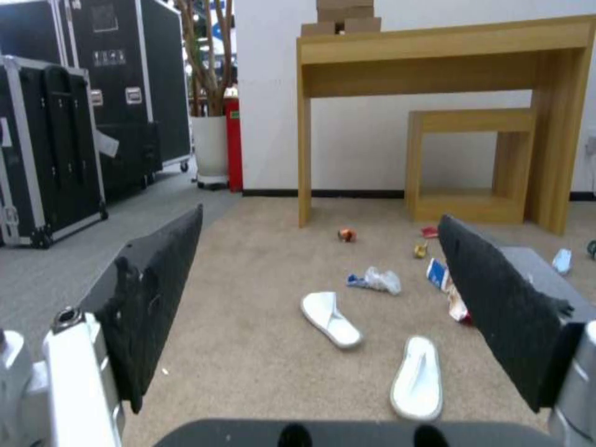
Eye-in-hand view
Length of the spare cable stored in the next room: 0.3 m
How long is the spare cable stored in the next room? 0.3 m
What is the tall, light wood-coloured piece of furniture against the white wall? A wooden desk or table
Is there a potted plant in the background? Yes, there is a plant in a white pot in the background.
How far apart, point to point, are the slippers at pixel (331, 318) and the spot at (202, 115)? 2.51 meters or so.
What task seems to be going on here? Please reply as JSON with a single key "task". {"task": "tidying up items scattered on the floor"}
